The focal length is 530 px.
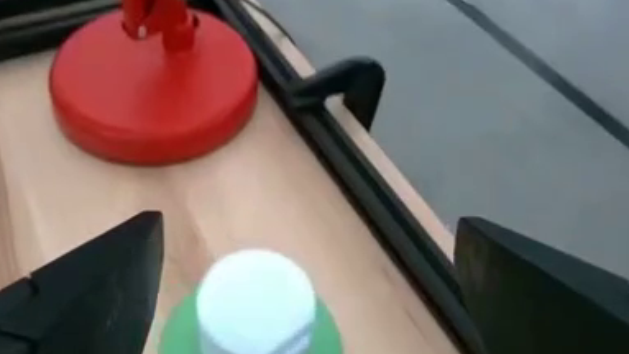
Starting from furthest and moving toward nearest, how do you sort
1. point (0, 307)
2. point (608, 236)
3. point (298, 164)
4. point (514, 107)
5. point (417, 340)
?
1. point (514, 107)
2. point (608, 236)
3. point (298, 164)
4. point (417, 340)
5. point (0, 307)

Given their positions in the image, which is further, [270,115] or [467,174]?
[467,174]

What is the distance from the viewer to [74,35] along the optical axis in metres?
0.375

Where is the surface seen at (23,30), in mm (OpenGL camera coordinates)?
(-226, 114, -389)

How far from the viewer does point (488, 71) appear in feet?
6.235

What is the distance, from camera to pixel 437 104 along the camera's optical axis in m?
1.762

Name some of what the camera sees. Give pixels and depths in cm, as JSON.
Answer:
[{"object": "tall green bottle", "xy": [250, 338], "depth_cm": 11.8}]

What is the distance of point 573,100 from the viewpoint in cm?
185.0

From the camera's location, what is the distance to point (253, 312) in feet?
0.395

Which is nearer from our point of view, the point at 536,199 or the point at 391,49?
the point at 536,199

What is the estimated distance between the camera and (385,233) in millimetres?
329

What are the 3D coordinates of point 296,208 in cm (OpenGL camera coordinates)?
(-1.2, -2.0, -33.9)

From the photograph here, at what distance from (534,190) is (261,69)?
53.44 inches

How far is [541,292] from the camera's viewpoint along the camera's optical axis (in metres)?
0.084

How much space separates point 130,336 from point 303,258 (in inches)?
9.20

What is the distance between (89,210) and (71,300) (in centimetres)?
27.2

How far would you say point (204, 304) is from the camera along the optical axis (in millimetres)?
122

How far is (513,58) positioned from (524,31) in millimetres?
192
